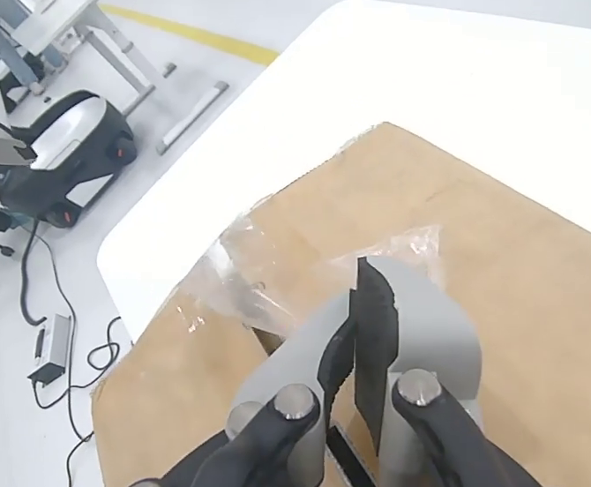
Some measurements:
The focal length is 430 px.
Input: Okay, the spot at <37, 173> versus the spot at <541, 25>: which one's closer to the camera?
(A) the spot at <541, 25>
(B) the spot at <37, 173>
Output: (A) the spot at <541, 25>
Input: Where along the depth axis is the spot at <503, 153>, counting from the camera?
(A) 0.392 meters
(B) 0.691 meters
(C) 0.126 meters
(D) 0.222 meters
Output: (A) 0.392 meters
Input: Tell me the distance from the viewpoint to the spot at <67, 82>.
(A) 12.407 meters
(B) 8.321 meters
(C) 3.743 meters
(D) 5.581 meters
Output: (C) 3.743 meters
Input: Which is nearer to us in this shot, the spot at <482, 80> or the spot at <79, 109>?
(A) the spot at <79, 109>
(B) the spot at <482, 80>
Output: (B) the spot at <482, 80>
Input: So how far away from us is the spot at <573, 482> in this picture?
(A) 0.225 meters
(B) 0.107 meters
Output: (B) 0.107 meters
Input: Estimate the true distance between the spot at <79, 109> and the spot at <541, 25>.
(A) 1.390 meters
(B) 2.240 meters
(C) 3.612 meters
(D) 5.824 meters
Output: (B) 2.240 meters
